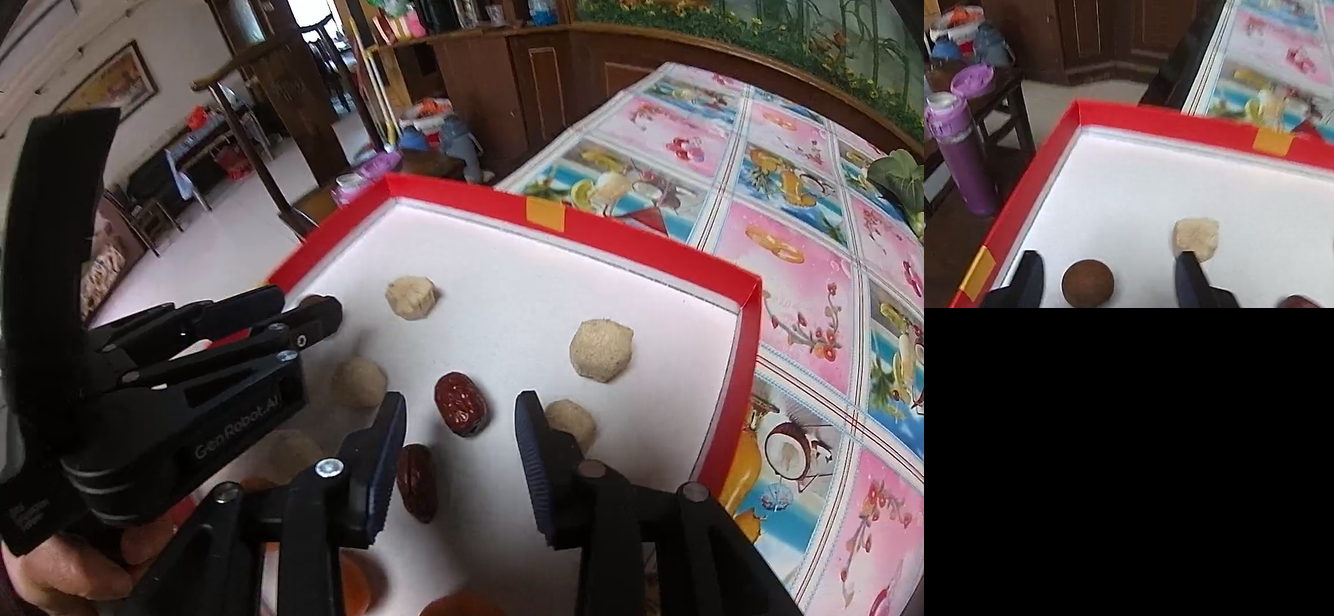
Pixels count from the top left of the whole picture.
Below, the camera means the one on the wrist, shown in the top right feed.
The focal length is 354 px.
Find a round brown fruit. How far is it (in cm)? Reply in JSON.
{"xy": [1088, 283], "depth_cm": 15.2}
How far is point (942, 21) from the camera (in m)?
1.547
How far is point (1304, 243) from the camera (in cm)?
17.9
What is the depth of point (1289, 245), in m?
0.178
